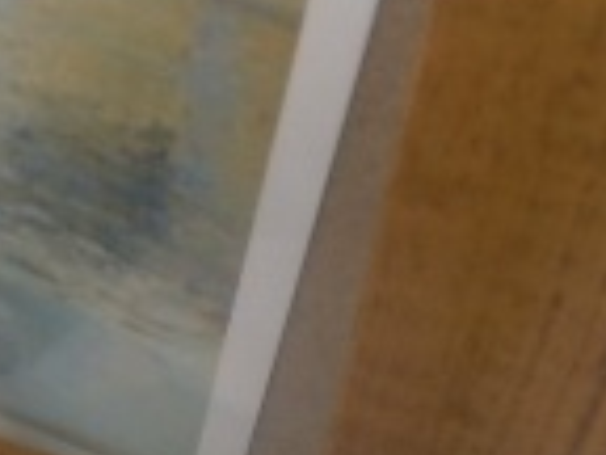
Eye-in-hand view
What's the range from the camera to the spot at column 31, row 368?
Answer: 8.5 centimetres
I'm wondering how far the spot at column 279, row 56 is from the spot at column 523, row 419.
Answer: 3.2 centimetres
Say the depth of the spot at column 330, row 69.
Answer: 6.5 centimetres
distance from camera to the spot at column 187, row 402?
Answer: 8.2 centimetres
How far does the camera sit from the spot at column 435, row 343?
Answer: 6.8 centimetres
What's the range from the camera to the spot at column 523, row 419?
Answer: 6.9 centimetres
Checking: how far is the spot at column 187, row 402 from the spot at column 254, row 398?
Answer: 0.7 centimetres
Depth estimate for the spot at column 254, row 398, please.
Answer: 7.9 centimetres
